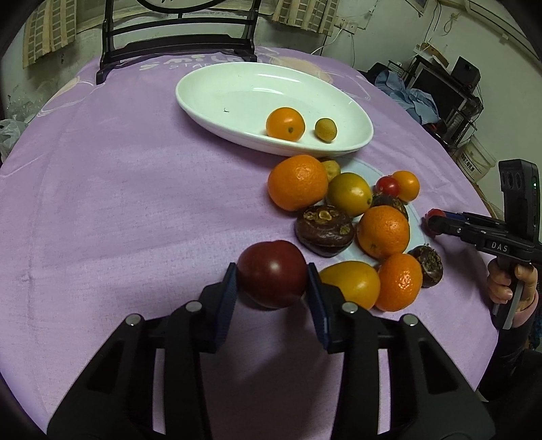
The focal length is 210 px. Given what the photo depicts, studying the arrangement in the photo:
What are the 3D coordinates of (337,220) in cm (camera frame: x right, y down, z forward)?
(4.7, 0.4, 14.2)

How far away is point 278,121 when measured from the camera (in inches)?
6.79

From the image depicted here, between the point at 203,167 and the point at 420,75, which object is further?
the point at 420,75

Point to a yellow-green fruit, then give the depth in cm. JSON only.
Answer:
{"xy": [326, 129], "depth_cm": 21.8}

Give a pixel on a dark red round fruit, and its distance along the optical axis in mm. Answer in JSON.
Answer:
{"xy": [273, 274], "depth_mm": 95}

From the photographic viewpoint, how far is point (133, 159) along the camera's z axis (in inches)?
6.03

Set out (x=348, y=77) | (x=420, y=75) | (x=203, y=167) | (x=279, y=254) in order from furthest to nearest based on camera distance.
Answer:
(x=420, y=75) → (x=348, y=77) → (x=203, y=167) → (x=279, y=254)

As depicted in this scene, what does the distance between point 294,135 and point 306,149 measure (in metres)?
0.03

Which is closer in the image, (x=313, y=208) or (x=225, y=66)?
(x=313, y=208)

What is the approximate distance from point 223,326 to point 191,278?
51 mm

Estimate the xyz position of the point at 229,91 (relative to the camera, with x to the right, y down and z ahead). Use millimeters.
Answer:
(-60, -178, 259)

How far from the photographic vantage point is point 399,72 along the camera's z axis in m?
1.02

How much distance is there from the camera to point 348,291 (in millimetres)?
103

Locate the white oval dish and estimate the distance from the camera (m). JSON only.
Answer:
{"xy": [217, 98], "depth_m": 0.236}

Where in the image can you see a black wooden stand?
(176, 41)

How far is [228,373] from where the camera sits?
88 millimetres

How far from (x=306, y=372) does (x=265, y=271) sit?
7.1 cm

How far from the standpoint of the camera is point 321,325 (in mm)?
72

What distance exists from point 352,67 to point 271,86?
1.27 m

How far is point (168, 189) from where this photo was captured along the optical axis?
0.15m

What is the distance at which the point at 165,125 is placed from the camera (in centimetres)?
18.8
